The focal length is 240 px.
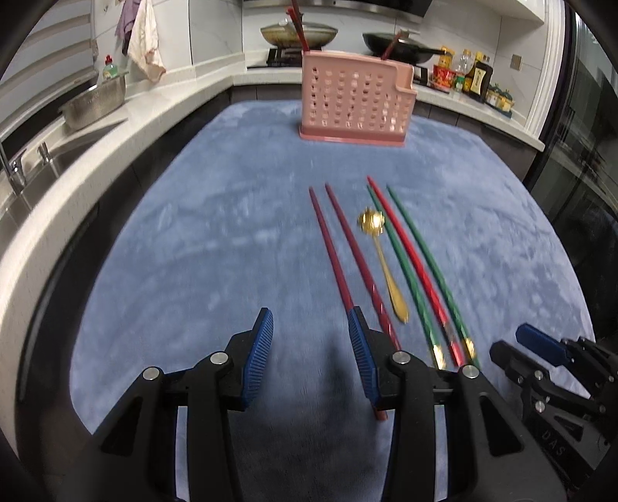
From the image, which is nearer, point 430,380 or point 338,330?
point 430,380

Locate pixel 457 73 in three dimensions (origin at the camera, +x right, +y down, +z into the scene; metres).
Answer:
(0.767, -0.916, 0.784)

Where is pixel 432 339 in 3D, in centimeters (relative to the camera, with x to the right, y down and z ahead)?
(9.8, 7.0, 16.2)

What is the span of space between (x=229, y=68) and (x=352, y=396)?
3.430ft

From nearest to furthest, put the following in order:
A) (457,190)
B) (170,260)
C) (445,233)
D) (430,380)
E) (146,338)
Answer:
1. (430,380)
2. (146,338)
3. (170,260)
4. (445,233)
5. (457,190)

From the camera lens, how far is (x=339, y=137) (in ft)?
1.15

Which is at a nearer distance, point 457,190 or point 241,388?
point 241,388

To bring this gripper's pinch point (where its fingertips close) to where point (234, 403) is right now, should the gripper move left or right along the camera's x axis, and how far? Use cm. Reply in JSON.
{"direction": "left", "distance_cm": 2.4}

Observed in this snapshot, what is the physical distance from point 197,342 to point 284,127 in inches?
14.59

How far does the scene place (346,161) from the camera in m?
0.32

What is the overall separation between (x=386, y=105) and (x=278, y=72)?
1.556ft

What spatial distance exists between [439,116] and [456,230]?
0.67 metres

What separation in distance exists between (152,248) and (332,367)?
0.21 meters

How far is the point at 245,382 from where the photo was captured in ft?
0.23

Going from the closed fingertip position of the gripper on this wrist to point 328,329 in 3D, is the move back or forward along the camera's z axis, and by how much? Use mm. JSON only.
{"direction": "forward", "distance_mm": 41}

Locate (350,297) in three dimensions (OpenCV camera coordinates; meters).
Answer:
(0.033, 0.038, 0.188)

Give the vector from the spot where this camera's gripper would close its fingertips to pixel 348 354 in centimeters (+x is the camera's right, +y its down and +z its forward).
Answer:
(2.9, 4.0, 2.9)

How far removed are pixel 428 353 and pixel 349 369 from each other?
0.07 m

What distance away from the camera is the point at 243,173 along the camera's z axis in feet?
0.95

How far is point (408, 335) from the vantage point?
0.17m

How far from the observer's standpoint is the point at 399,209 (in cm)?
25.7

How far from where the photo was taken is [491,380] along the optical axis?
0.14m

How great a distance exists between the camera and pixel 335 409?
0.441 feet

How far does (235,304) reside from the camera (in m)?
0.18

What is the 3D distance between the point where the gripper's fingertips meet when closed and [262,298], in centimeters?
6.6

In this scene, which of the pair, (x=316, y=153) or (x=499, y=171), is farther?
(x=499, y=171)

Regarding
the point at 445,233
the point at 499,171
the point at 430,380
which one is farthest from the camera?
the point at 499,171
